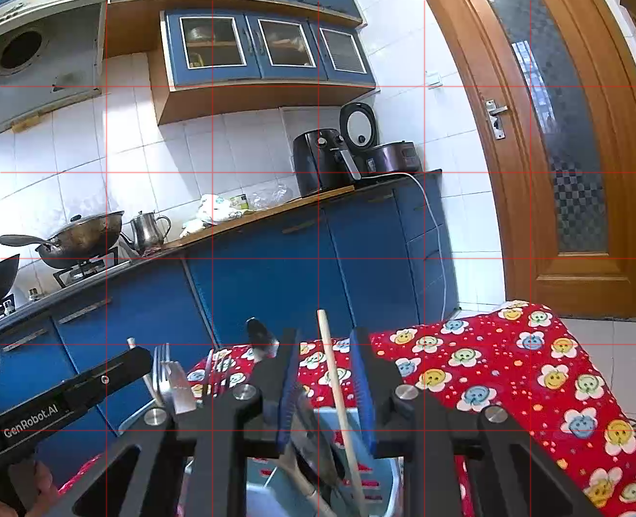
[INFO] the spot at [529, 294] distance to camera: 45.7 inches
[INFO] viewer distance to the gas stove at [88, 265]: 27.8 inches
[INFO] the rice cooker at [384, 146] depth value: 50.8 inches
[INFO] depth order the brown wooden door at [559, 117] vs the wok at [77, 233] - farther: the brown wooden door
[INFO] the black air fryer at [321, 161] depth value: 46.3 inches
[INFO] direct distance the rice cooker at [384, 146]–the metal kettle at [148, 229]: 41.7 inches
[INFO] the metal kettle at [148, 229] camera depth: 37.9 inches
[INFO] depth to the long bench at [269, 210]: 31.4 inches
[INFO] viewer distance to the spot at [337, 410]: 6.0 inches
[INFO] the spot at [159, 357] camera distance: 8.6 inches
